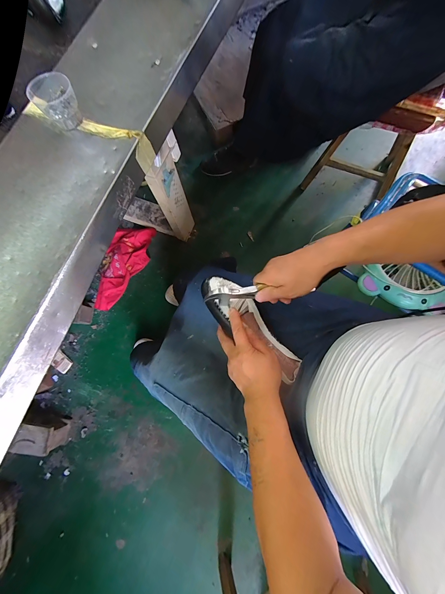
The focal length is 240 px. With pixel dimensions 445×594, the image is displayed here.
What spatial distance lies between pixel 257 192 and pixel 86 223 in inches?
38.66

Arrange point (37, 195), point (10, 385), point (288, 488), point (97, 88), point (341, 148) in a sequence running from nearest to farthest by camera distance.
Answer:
point (288, 488) < point (10, 385) < point (37, 195) < point (97, 88) < point (341, 148)

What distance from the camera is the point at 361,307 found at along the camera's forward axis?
17.58 inches

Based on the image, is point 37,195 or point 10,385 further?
point 37,195

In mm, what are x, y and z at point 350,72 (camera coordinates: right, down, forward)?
(325, -571, 606)

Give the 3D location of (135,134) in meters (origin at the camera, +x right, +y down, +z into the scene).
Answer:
(-0.141, -0.262, 0.384)

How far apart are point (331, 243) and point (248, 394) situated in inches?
10.22

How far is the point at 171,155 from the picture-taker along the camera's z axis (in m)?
0.697

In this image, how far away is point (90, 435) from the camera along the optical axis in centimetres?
94.5

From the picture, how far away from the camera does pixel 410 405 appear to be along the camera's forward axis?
0.232m

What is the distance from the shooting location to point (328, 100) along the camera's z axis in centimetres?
66.1

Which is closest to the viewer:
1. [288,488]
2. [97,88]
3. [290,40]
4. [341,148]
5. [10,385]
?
[288,488]

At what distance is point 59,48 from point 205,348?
0.703 metres

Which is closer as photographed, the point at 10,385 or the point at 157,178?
the point at 10,385

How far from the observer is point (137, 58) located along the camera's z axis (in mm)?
434

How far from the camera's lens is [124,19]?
47.1 cm

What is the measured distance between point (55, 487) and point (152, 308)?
0.775m

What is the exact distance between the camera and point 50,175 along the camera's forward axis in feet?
1.248

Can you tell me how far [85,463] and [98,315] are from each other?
57.7 centimetres

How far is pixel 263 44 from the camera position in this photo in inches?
26.08

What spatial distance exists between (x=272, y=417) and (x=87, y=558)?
1.092 metres

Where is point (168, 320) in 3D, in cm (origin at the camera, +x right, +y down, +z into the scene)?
(-22.8, 10.0, 99.8)
